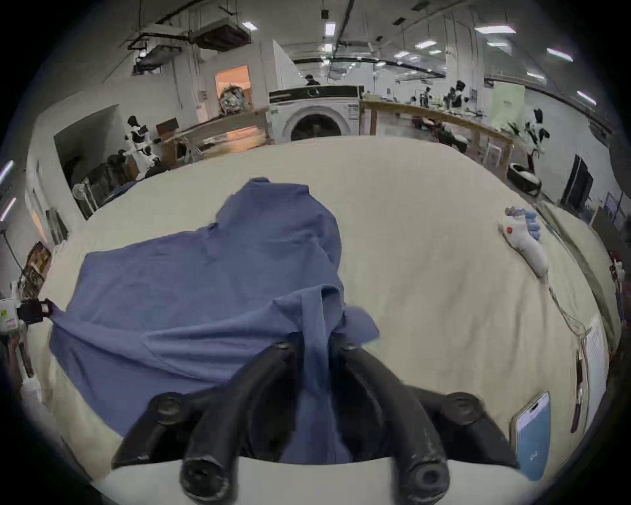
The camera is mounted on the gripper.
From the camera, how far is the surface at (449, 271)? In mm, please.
Roughly 192 millimetres.
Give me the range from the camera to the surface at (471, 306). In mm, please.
Roughly 154 millimetres.
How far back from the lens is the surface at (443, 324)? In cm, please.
Roughly 14.9 centimetres.
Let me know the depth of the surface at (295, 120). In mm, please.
Roughly 1040 millimetres.
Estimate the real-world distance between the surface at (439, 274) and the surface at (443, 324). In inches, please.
Roughly 2.6 inches.
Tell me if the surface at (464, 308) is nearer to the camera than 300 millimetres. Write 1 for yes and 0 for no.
1
